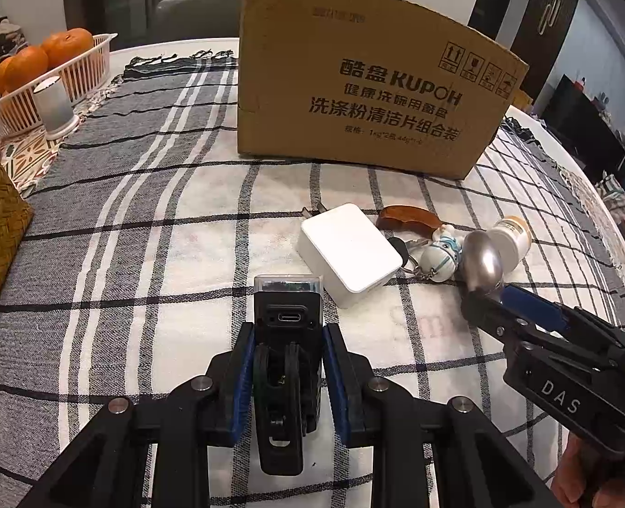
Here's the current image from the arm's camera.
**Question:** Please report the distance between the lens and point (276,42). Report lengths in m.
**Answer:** 0.14 m

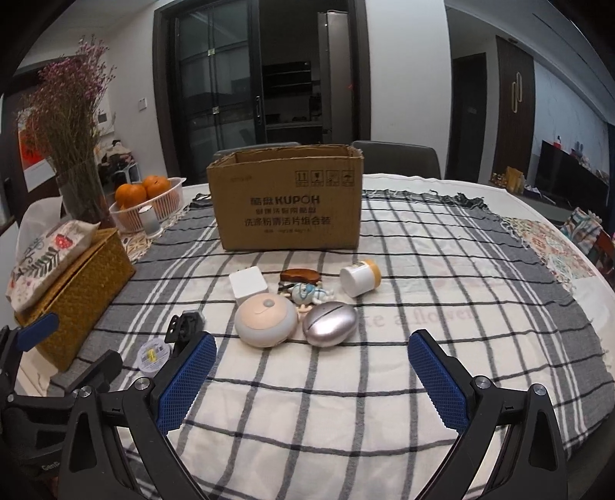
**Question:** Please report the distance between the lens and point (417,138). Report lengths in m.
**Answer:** 1.35 m

